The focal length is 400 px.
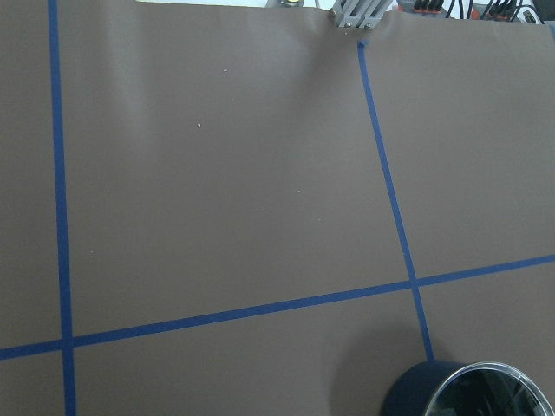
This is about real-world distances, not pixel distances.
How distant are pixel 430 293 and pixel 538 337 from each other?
17.5cm

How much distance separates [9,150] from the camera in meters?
0.43

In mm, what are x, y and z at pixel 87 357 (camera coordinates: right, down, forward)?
(-189, 147, 400)

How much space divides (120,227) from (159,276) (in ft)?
0.22

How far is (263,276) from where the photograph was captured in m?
0.47

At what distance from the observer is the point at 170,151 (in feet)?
1.55

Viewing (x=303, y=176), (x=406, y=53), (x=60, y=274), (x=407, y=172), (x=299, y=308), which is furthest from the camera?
(x=406, y=53)

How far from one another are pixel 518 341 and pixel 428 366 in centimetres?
16.2

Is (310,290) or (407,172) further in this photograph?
(407,172)

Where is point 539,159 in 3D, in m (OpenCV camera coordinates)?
(0.407, -0.079, 0.623)

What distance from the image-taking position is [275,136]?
0.51m

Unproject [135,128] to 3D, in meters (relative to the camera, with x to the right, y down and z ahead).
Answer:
(-0.165, -0.094, 0.468)

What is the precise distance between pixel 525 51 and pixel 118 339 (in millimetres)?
751

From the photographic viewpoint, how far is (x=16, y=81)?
44.5cm

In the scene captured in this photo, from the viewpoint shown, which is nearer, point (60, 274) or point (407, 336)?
point (60, 274)

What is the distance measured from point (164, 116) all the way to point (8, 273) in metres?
0.23

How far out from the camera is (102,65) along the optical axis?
18.70 inches

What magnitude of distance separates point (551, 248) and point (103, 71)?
65.6 centimetres

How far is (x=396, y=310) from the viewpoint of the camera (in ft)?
1.64

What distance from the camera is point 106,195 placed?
1.448ft

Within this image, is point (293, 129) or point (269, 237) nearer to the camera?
point (269, 237)

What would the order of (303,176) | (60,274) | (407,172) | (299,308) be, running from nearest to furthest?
(60,274), (299,308), (303,176), (407,172)

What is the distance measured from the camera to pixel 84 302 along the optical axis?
0.41 metres
